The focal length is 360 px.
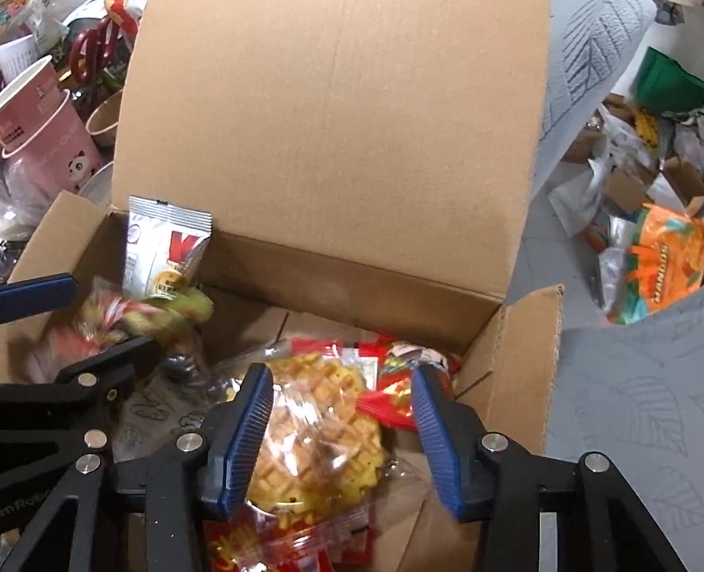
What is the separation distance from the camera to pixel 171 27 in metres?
0.142

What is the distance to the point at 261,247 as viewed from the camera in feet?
0.544

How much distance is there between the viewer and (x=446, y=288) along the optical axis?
14.6 centimetres

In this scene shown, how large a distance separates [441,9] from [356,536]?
0.799ft

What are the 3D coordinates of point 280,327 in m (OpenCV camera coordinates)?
(-0.047, 0.027, 0.231)

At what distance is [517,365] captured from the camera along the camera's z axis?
115 mm

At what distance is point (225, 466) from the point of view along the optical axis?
0.070 meters

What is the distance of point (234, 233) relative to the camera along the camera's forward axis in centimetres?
16.4

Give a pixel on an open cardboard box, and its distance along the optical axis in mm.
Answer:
[338, 83], 132 mm

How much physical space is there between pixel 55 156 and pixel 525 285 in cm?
113.5

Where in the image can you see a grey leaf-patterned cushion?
(699, 404)

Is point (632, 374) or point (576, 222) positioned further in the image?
point (576, 222)

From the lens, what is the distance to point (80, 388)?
0.295ft

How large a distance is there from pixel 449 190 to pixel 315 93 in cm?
6.9

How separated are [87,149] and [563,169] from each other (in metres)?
1.489

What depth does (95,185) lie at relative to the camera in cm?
26.2

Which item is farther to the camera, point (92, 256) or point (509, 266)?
point (92, 256)

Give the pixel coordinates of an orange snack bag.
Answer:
(664, 257)

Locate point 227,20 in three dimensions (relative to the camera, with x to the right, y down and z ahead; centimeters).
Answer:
(-6.1, -13.2, 13.4)

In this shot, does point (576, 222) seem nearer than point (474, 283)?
No

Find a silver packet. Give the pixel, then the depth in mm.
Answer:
[163,246], 166 mm
